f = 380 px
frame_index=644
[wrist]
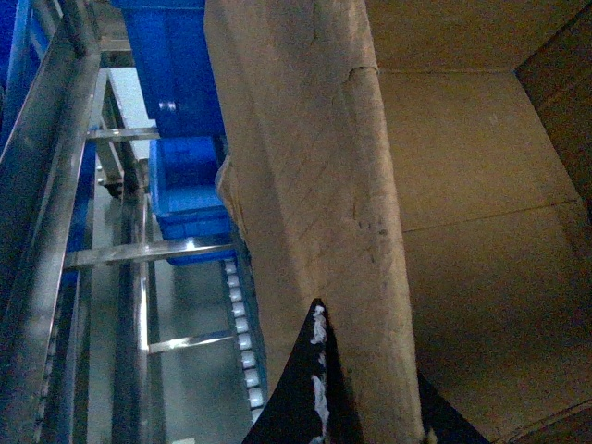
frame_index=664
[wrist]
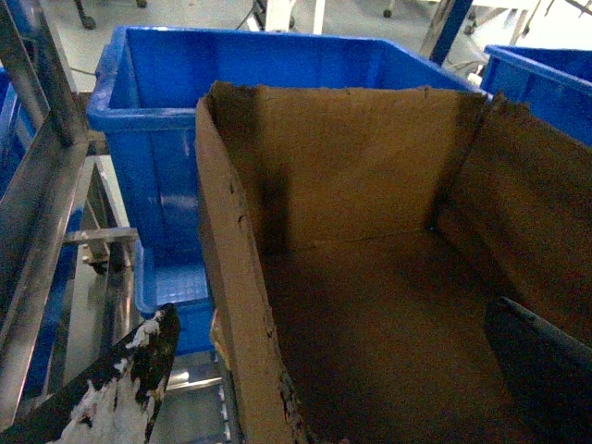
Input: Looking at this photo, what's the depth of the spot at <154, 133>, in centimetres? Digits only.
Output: 34.3
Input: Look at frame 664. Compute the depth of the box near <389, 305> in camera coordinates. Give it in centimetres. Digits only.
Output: 41.0
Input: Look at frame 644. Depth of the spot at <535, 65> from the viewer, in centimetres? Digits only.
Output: 35.7
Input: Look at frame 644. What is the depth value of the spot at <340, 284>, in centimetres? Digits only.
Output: 8.1
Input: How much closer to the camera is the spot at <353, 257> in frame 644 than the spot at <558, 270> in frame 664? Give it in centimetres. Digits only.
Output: 28.2
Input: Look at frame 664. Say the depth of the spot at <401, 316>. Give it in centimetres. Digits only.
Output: 40.1
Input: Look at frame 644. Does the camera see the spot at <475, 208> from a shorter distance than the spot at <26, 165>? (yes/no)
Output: yes
